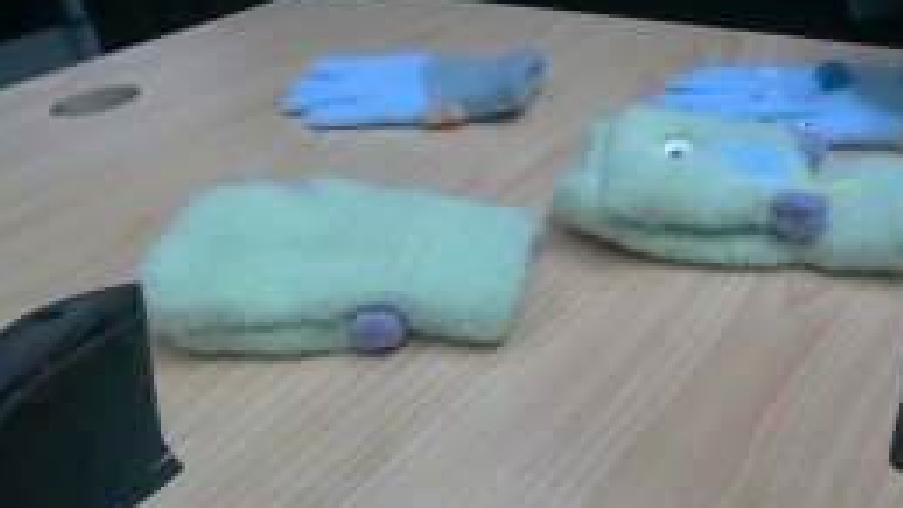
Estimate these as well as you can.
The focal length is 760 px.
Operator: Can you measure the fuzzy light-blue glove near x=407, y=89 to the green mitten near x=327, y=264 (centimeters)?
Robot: Close to 17.8 cm.
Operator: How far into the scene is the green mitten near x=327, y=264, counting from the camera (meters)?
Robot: 0.214 m, roughly.
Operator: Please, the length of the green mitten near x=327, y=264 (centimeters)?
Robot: It measures roughly 11.0 cm.
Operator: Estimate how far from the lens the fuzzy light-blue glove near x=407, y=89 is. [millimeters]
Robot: 367 mm.
